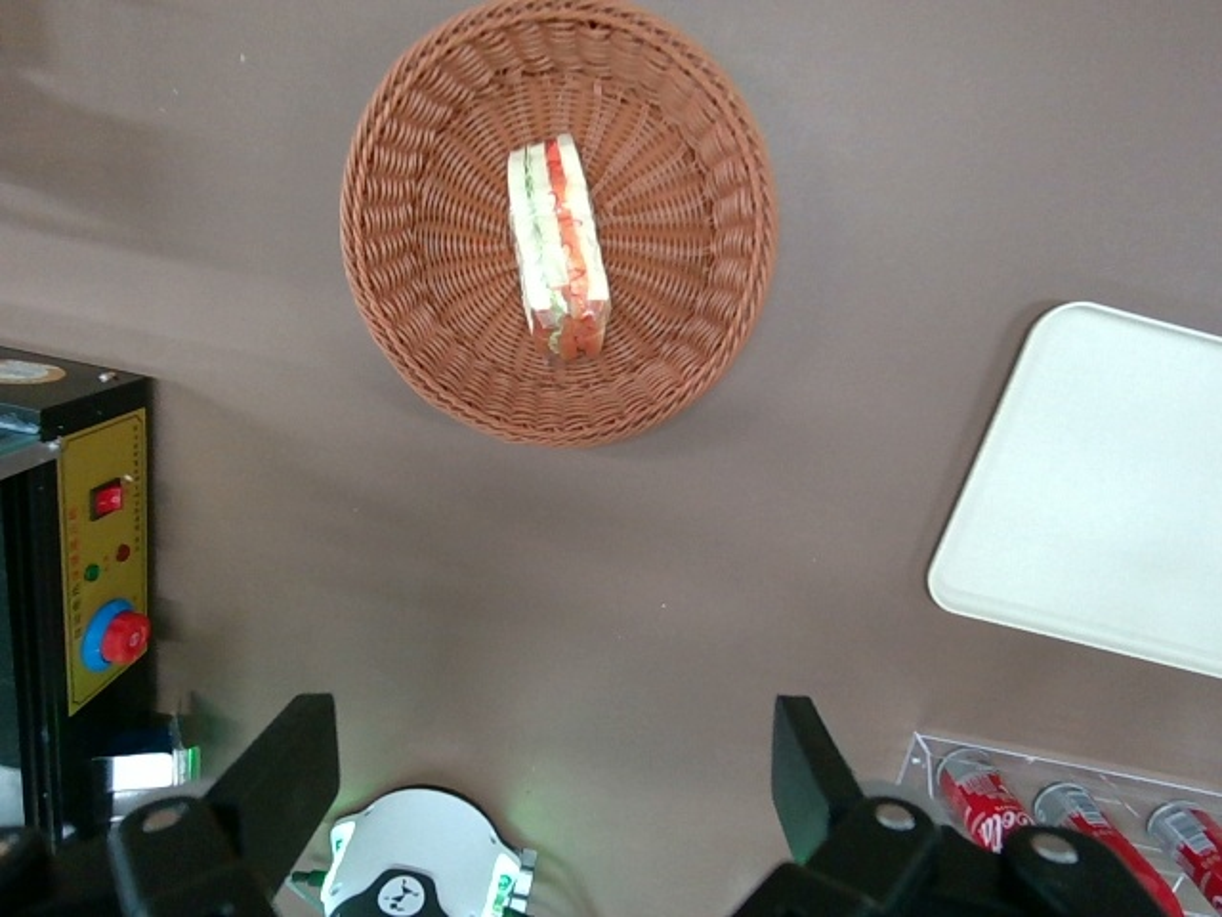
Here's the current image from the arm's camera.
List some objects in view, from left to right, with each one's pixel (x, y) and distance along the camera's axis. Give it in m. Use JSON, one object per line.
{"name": "black and yellow machine", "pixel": [77, 673], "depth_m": 0.574}
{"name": "wrapped sandwich", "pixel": [564, 277], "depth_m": 0.440}
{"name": "brown wicker basket", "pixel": [674, 157], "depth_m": 0.517}
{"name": "red soda can", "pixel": [970, 782], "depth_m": 0.647}
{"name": "white tray", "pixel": [1089, 511], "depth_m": 0.597}
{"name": "clear plastic container", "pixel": [1129, 799], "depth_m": 0.677}

